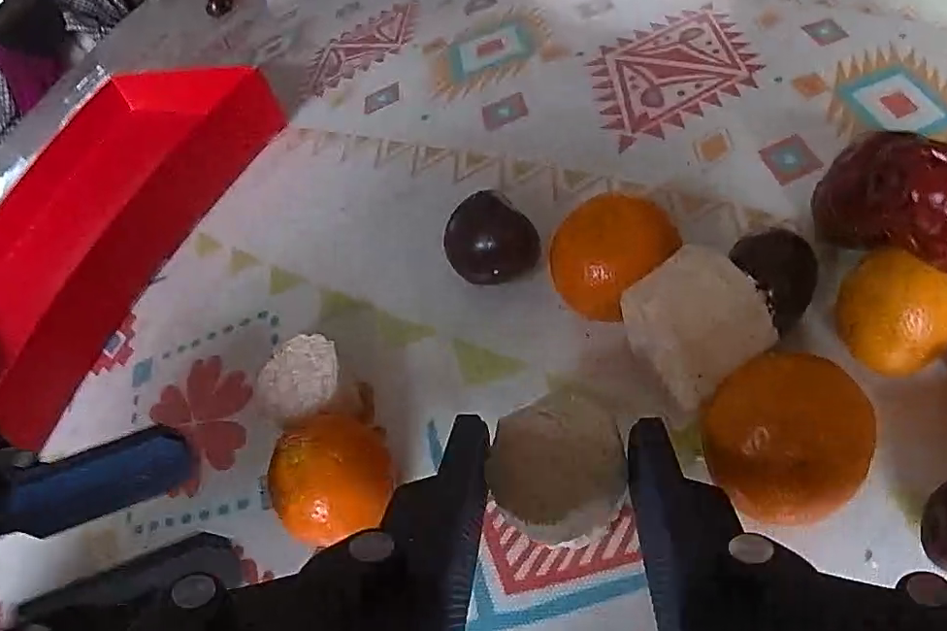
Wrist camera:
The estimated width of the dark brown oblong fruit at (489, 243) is 2.7 cm.
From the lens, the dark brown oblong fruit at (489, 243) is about 16.3 cm away.
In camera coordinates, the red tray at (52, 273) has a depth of 25.9 cm.
